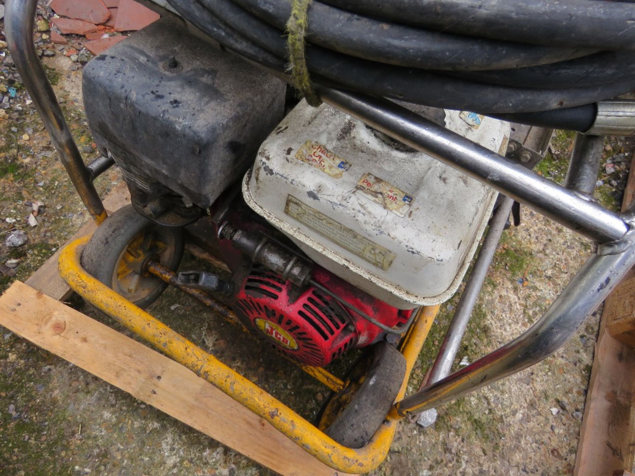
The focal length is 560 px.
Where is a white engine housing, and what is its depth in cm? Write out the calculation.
Position in the image: (374, 203)
Edge pixels: (256, 161), (479, 239)
Size in pixels = √((479 - 256)² + (239 - 161)²) = 236 px
Actual size ≈ 30.9 cm
Depth = focal length × actual size / size in pixels = 560 × 30.9 / 236 = 73.3 cm
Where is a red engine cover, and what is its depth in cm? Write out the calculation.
Position in the image: (312, 316)
Edge pixels: (235, 302), (404, 321)
Size in pixels = √((404 - 235)² + (321 - 302)²) = 170 px
Actual size ≈ 26.9 cm
Depth = focal length × actual size / size in pixels = 560 × 26.9 / 170 = 88.6 cm
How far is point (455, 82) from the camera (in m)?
0.55
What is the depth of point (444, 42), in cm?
50.4
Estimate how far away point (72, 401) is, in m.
1.11
